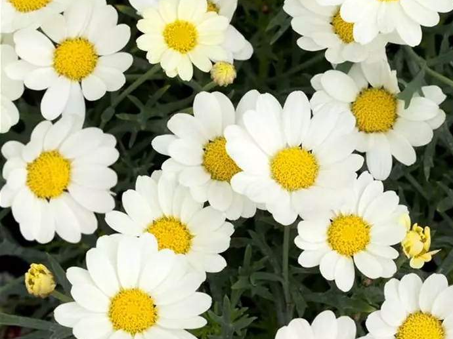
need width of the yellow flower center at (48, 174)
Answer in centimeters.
About 1.5 centimeters

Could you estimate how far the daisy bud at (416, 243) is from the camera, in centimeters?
About 31.6 centimeters

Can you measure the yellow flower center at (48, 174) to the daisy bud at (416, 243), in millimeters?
About 125 millimeters

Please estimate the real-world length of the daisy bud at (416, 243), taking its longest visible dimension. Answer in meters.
About 0.017 meters

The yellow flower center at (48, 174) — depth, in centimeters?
About 33.5 centimeters

